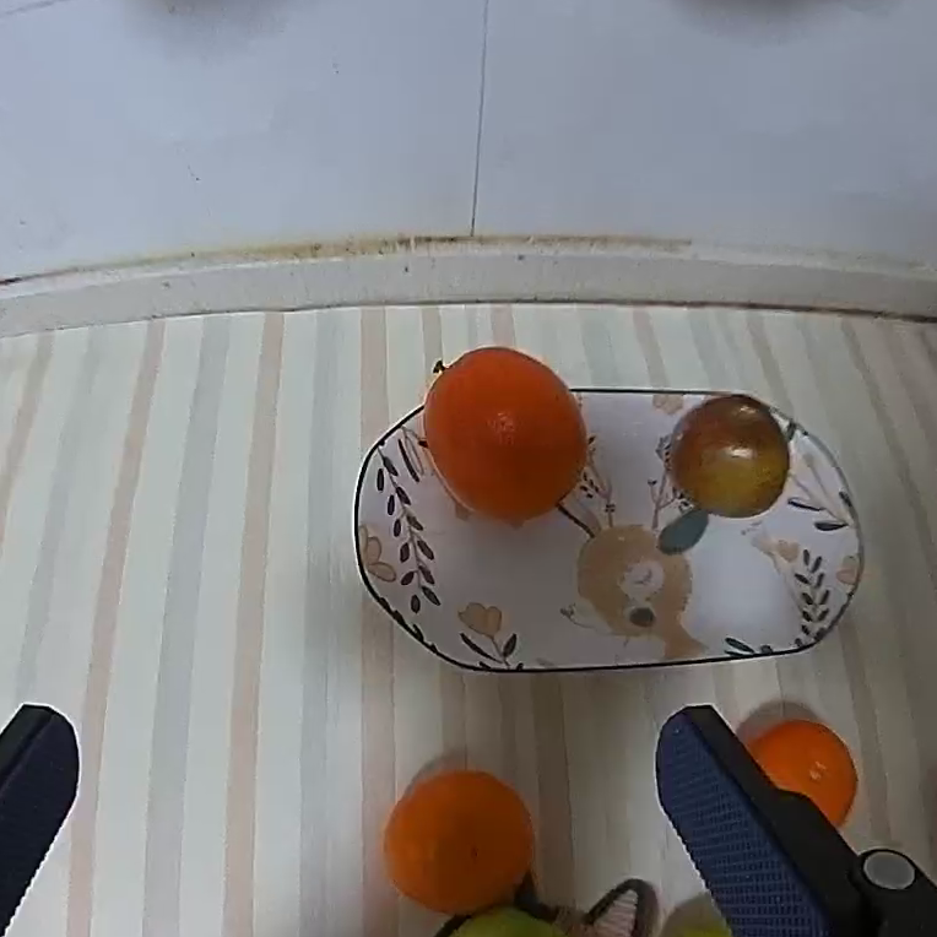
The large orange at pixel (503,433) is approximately 7 centimetres in width.
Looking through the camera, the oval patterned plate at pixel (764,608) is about 35 centimetres away.
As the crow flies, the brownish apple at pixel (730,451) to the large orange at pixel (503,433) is 12 centimetres.
